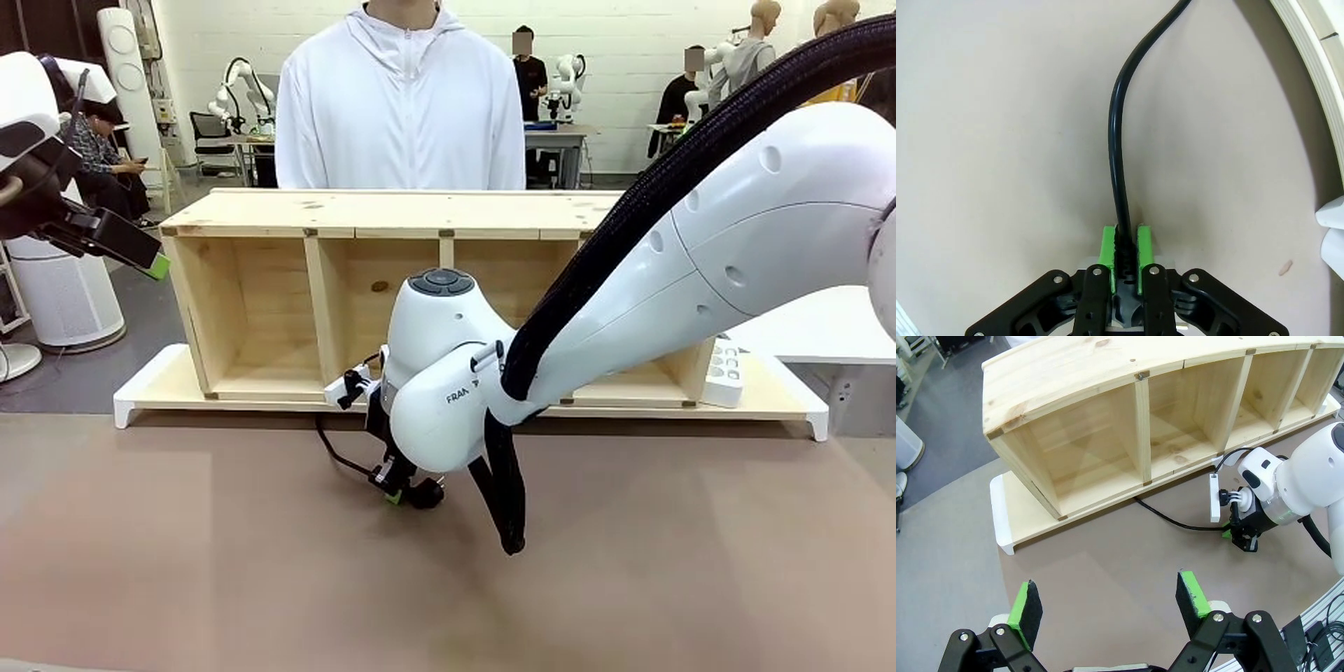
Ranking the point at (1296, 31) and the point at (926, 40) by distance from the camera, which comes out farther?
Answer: point at (926, 40)
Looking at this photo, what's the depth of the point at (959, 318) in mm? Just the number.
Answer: 169
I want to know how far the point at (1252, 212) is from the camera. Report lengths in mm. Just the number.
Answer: 161
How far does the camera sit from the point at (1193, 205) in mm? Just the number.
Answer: 159
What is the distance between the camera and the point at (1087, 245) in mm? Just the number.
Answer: 161
